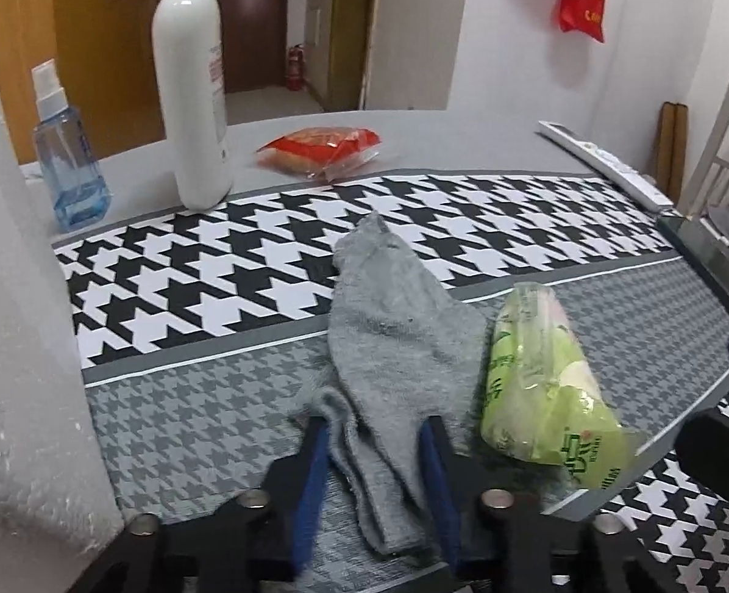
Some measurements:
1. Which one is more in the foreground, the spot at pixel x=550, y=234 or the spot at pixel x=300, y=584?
The spot at pixel x=300, y=584 is nearer the lens.
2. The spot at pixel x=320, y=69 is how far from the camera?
Roughly 253.9 centimetres.
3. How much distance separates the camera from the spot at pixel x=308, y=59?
That's 285.1 centimetres.
